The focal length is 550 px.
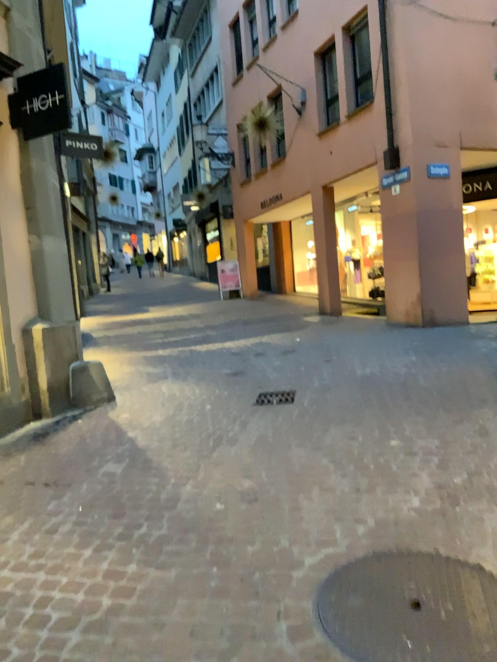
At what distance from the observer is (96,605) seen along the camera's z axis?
7.00 ft

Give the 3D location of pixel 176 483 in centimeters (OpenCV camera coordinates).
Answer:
(-41, 93, 321)

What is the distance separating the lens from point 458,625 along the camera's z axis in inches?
71.4

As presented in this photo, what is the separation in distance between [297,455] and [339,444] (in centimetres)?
31

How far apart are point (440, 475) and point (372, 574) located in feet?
3.20

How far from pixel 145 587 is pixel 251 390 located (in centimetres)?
274

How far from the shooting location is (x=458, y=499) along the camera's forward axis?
267 cm

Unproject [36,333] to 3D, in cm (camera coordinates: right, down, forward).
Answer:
(-186, 9, 487)

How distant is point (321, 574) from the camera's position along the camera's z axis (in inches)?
86.3

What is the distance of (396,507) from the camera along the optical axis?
8.76 feet

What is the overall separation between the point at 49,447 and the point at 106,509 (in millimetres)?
1261

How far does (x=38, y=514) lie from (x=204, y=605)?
130cm

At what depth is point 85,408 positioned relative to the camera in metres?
4.77

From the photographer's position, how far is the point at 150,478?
3299 mm

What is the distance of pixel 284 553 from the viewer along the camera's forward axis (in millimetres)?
2373

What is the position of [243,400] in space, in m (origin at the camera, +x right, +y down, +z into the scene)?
(-0.03, 0.64, 4.61)

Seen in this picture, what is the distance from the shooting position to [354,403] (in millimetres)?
4391
